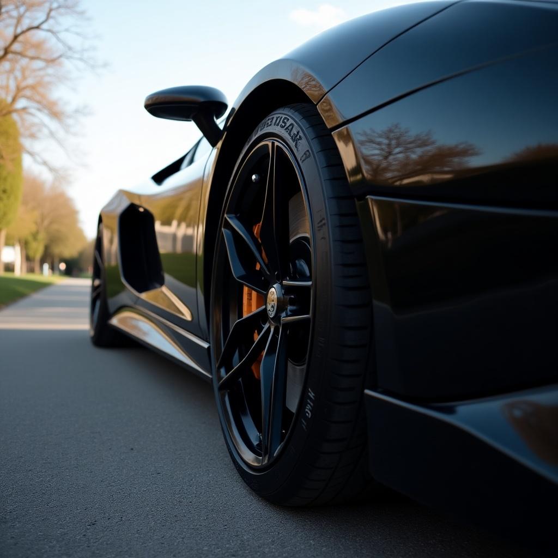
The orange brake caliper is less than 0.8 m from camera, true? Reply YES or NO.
NO
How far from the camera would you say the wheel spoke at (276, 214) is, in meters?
1.7 m
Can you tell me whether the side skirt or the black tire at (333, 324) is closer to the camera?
the black tire
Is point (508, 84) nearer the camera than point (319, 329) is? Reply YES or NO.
YES
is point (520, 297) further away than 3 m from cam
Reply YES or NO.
NO
